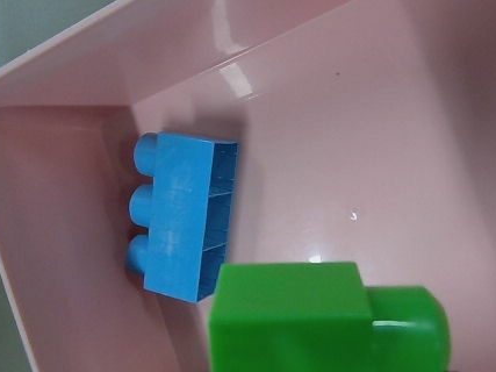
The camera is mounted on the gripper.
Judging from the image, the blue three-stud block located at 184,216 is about 9.4 centimetres long.
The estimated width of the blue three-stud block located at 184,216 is 6.0 centimetres.
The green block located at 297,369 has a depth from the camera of 12.9 centimetres.
